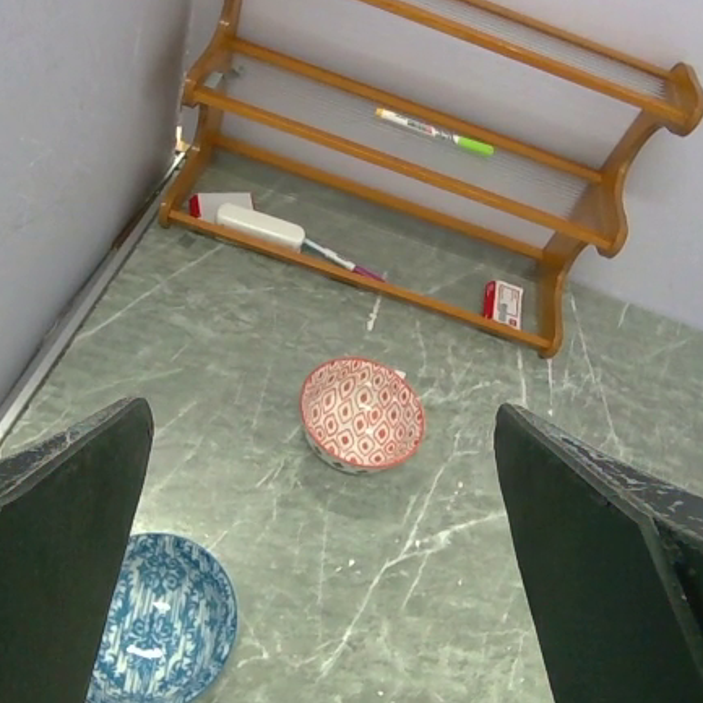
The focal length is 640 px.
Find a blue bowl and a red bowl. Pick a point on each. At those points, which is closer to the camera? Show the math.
Blue bowl: at (171, 632), depth ≈ 46.4 cm
Red bowl: at (362, 413), depth ≈ 62.8 cm
Compare the depths: 46.4 < 62.8
Closer: blue bowl
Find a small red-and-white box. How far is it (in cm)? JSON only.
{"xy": [502, 299], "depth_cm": 78.2}
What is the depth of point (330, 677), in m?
0.48
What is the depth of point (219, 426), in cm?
59.5
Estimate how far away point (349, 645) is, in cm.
50.2
